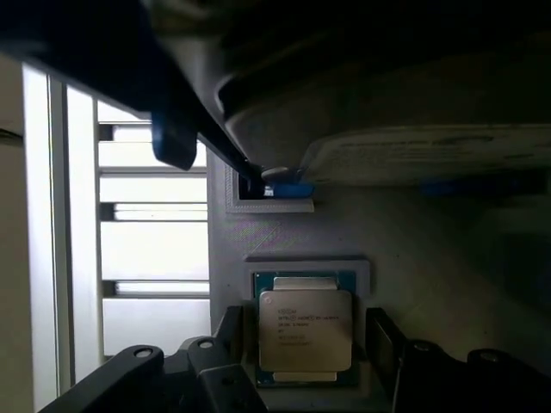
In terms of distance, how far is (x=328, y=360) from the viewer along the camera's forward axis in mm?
148

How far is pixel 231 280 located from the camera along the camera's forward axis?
16.1cm

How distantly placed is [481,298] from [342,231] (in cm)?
7.5

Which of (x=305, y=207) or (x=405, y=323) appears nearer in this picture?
(x=305, y=207)

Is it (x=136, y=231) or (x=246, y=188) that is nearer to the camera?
(x=246, y=188)

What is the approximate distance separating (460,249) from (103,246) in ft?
0.572

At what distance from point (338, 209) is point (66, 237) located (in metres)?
0.136

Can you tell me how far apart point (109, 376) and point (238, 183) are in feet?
0.225

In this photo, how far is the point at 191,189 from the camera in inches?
6.56

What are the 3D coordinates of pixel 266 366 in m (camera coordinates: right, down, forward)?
(-0.004, 0.069, 0.148)

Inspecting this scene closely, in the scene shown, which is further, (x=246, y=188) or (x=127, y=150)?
(x=127, y=150)

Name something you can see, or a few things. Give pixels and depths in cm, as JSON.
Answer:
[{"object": "chip", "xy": [305, 329], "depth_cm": 14.7}]

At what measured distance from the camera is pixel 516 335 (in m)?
0.162

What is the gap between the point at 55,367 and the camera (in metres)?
0.169

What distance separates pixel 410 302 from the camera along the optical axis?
0.162m

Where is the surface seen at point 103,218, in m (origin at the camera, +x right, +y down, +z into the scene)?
(-0.086, 0.004, 0.170)

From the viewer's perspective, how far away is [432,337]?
0.535ft

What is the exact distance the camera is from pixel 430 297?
0.162 m
